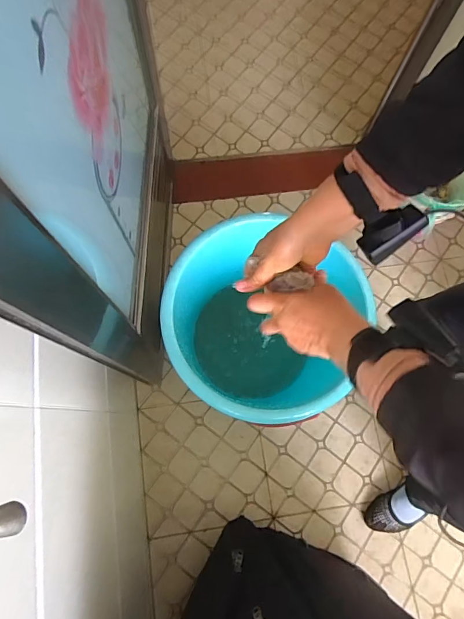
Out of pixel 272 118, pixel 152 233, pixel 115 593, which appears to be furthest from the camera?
pixel 272 118

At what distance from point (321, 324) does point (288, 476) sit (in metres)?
0.703

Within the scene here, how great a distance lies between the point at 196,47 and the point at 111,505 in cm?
138.0

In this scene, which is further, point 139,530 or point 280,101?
point 280,101

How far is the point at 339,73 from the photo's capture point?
127.9cm

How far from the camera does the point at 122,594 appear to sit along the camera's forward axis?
863mm

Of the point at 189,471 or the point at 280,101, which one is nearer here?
the point at 189,471

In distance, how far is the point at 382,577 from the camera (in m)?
0.944

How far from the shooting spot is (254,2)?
1.374 meters

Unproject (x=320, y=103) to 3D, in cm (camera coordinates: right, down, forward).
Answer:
(28.5, -66.2, 126.1)

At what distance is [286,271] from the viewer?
0.464 m

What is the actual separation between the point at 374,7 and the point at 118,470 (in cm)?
168.0

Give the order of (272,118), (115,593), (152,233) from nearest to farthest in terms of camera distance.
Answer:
1. (115,593)
2. (152,233)
3. (272,118)

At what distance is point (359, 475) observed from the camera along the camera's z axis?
39.31 inches

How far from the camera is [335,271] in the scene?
2.524ft

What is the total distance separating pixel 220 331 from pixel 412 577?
0.759m

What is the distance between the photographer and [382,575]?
946 mm

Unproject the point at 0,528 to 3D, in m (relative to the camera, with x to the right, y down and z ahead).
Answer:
(-0.137, 0.129, 0.232)

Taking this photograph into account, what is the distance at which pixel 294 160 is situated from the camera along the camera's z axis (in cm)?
124.1

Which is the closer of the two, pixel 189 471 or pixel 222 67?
pixel 189 471

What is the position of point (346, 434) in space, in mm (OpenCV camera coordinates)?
(297, 326, 1021)

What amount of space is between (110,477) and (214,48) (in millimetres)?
1330

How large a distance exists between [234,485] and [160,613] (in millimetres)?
308
